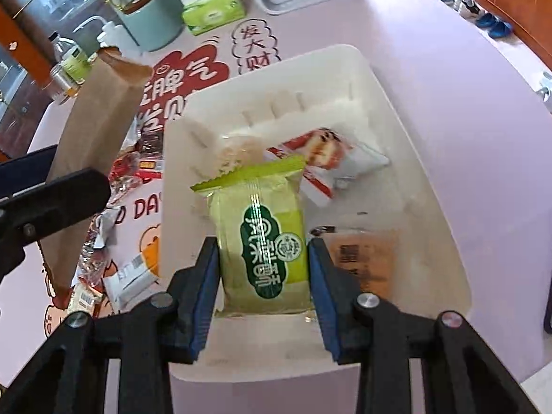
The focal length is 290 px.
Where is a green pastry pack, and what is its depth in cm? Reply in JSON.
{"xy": [259, 236], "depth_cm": 11.0}
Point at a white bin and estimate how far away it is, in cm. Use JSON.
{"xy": [388, 192], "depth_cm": 29.1}
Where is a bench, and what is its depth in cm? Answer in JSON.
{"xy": [498, 90], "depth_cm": 30.3}
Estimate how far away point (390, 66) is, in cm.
38.5
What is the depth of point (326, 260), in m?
0.10
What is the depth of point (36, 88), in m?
1.42
